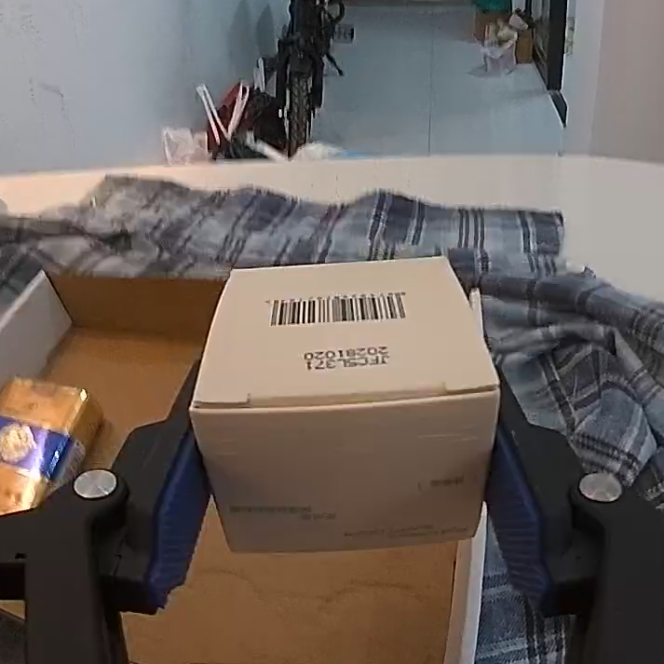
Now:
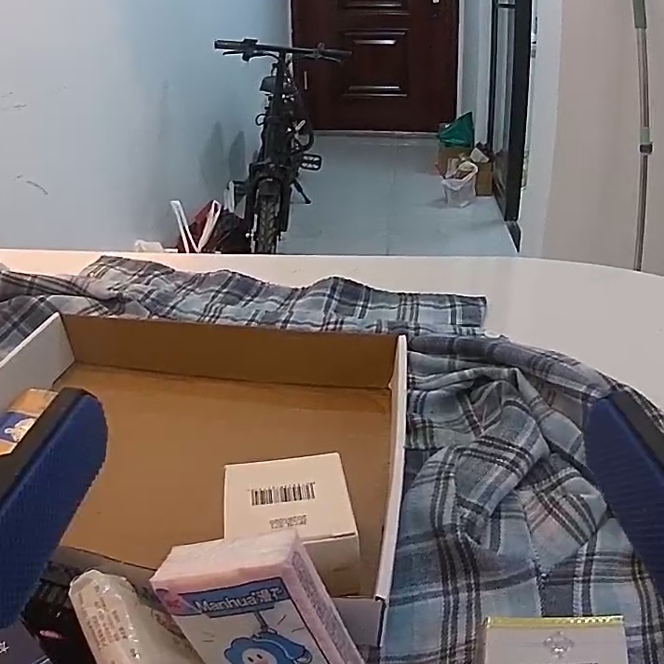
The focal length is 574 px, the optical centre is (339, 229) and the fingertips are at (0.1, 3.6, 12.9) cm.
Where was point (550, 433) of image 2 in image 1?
[658, 422]
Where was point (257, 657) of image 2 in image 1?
out of view
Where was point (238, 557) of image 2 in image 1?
out of view
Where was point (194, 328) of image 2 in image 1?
[209, 283]
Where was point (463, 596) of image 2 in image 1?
[551, 656]
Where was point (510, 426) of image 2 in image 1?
[614, 421]
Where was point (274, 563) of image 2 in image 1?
out of view
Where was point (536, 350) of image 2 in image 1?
[637, 301]
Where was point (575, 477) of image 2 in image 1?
out of view
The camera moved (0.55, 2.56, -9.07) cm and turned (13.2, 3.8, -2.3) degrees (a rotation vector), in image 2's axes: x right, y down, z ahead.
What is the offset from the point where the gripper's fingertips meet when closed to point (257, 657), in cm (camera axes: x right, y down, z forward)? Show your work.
Match in image 1: out of view, so can't triangulate
Depth ≈ 15.0 cm
Right of the camera ≈ -2.7 cm
Down from the camera ≈ 14.3 cm
Offset = (right, down, depth) - fingertips = (-2.7, 14.3, 15.0) - (0.1, 3.6, 12.9) = (-2.8, 10.7, 2.1) cm
Would the fingertips close on that exact spot? no
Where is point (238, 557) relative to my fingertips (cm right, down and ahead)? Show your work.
Match in image 1: out of view, so can't triangulate
Depth ≈ 15.7 cm
Right of the camera ≈ -3.2 cm
Down from the camera ≈ 10.3 cm
Offset = (right, down, depth) - fingertips = (-3.2, 10.3, 15.7) - (0.1, 3.6, 12.9) = (-3.3, 6.7, 2.8) cm
Would the fingertips close on that exact spot? no
